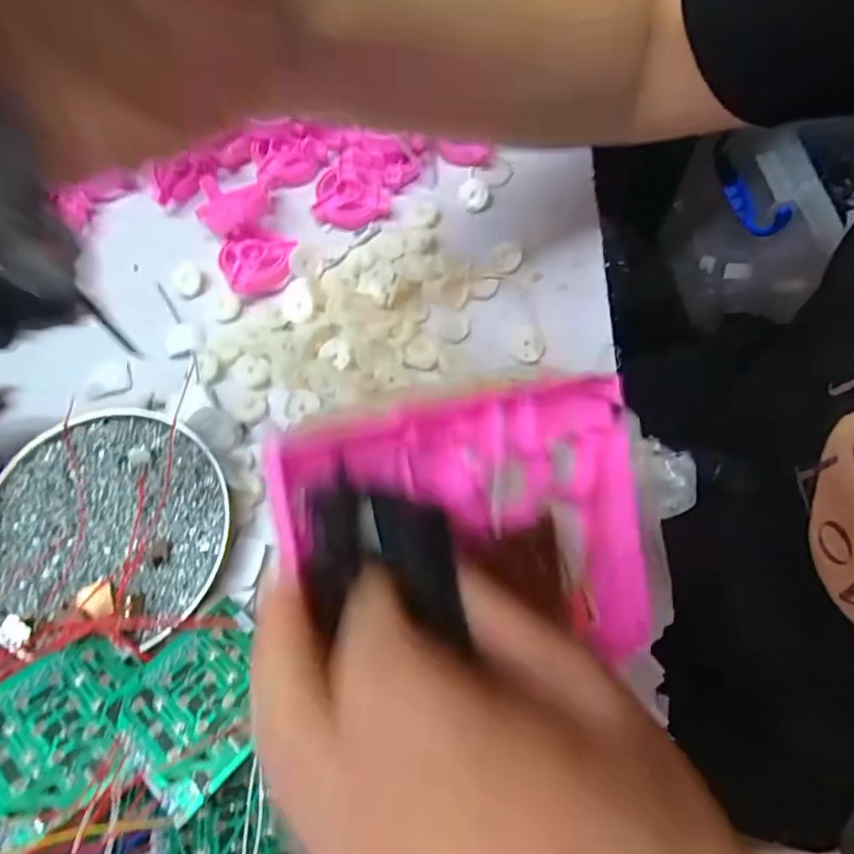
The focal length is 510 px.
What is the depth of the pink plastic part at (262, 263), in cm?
34.8
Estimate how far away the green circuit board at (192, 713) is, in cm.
24.4
